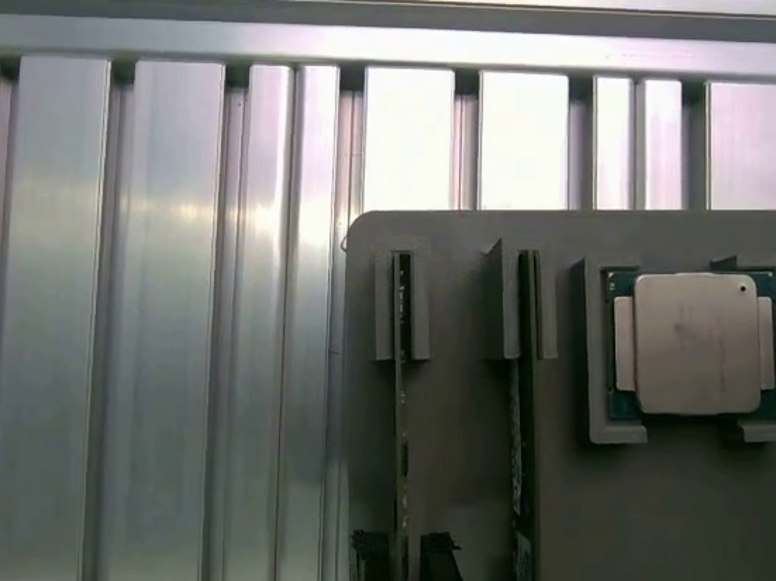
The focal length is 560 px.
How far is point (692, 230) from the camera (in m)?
0.183
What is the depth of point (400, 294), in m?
0.158
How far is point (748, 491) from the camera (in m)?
0.177
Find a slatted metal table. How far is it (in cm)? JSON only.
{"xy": [141, 353], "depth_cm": 18.4}
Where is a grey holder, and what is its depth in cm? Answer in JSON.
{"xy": [471, 464], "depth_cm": 17.7}
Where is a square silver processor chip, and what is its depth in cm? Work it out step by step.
Pixel: (696, 345)
Endpoints: (696, 273), (699, 415)
Size in the image = sqrt((699 - 696)**2 + (415 - 273)**2) = 142 px
Physical size ~ 4.3 cm
Distance from the camera = focal length * physical size / size in the image = 560 * 4.3 / 142 = 17.0 cm
